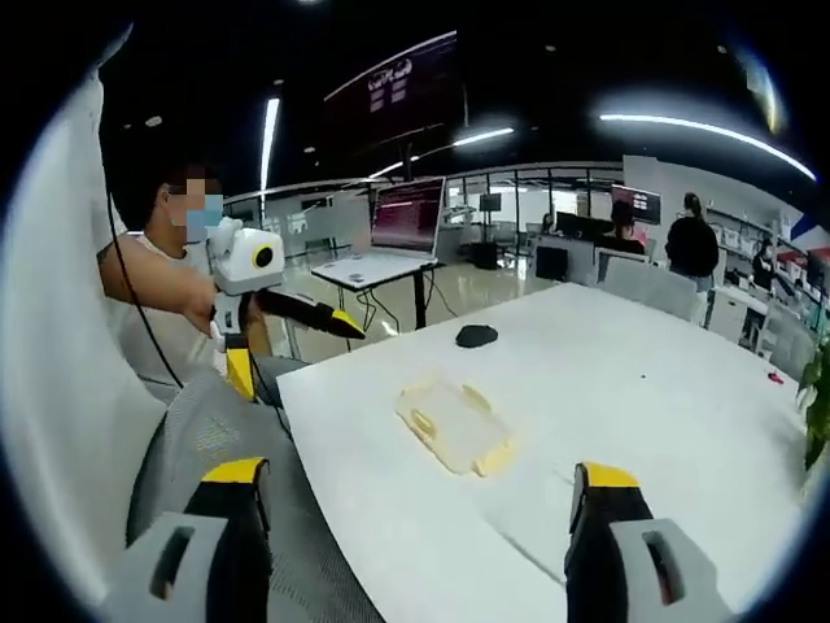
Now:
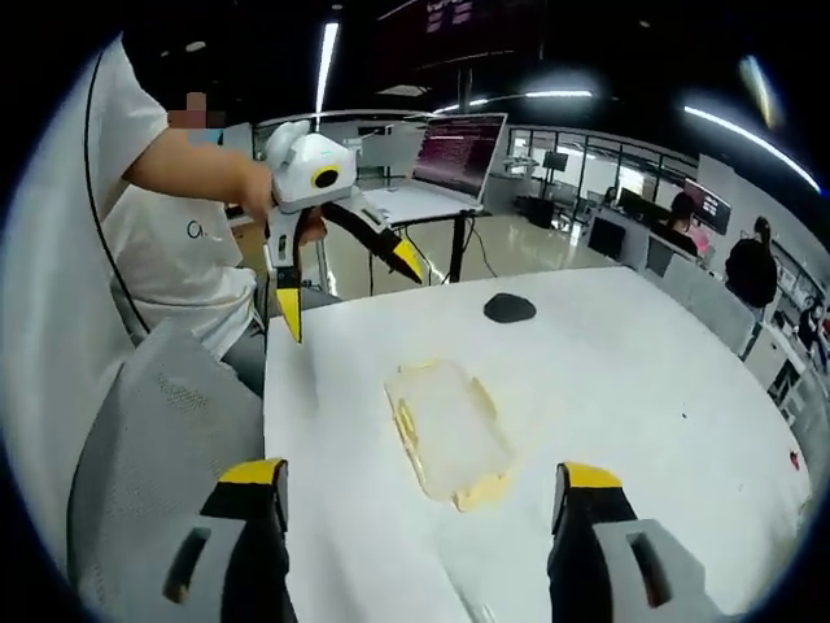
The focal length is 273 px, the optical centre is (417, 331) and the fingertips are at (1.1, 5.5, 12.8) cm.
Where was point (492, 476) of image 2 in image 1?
[499, 446]
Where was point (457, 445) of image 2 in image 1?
[464, 433]
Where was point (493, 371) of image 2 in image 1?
[478, 381]
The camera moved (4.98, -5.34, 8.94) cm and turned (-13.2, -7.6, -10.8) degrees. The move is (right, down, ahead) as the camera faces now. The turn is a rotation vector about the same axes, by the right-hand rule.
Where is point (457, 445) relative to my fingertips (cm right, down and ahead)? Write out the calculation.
In image 1: (464, 433)
Lens distortion: small
Without the rotation = (464, 433) rotated by (13.2, 7.6, 10.8) degrees = (484, 378)
Parallax in y = 378 − 445 = -67 px
Pixels from centre = 378 − 331 = 47 px
Depth = (focal length × move down − pixels from centre × move ahead) / parallax = (273 × (-5.34) − 47 × 8.94) / (-67) = (-1457.82 − 420.18) / (-67) = -1878 / (-67) = 28.0 cm
Right of the camera ≈ 4.4 cm
Down from the camera ≈ 12.6 cm
From the fingertips = (right, down, depth) − fingertips = (4.4, 12.6, 28.0) − (1.1, 5.5, 12.8) = (3.3, 7.1, 15.2) cm
Is that point where the fingertips would close? no
